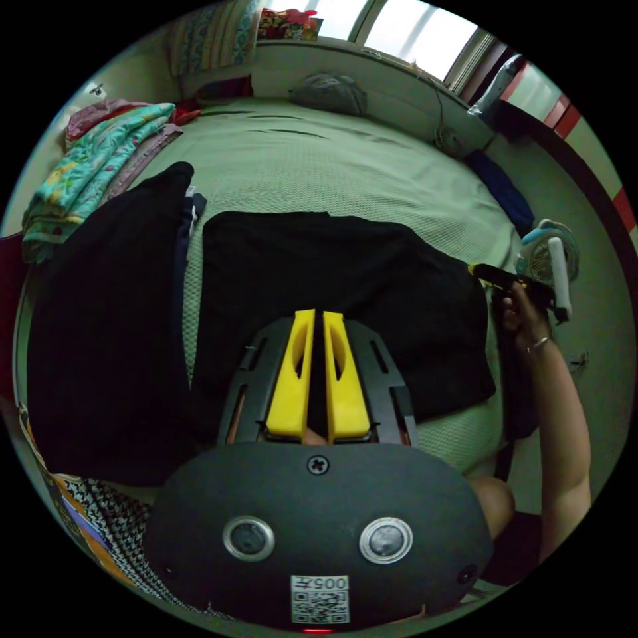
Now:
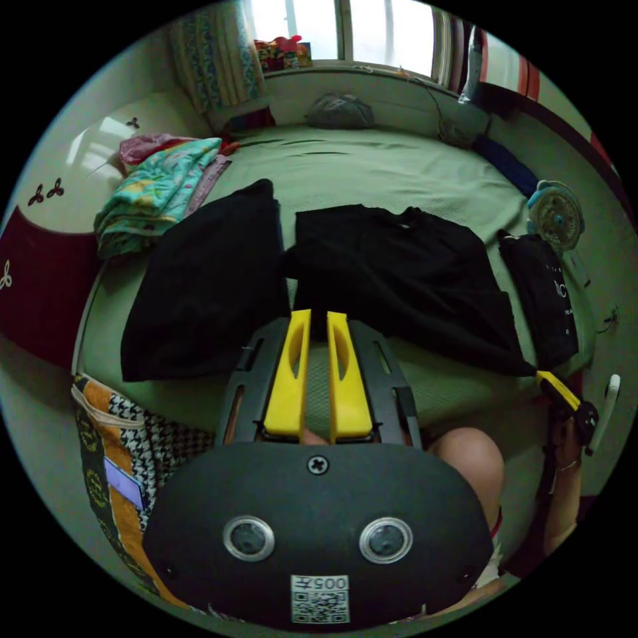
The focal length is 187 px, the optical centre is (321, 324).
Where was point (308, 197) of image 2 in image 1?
[251, 191]
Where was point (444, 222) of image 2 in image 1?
[435, 251]
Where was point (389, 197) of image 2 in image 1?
[369, 204]
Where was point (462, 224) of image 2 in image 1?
[456, 257]
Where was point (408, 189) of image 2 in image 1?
[395, 198]
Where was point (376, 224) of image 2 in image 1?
[345, 252]
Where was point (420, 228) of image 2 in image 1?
[408, 265]
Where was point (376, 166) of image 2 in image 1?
[358, 159]
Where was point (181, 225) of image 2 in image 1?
[68, 244]
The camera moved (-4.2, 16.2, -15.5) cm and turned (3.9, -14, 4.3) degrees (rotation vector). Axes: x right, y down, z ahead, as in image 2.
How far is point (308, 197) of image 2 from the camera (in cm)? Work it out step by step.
Same point in image 1: (251, 191)
Lens distortion: too large to triangulate
Depth by eye ~ 53.3 cm
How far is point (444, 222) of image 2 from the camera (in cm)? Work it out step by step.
Same point in image 1: (435, 251)
Lens distortion: too large to triangulate
Depth by eye ~ 48.8 cm
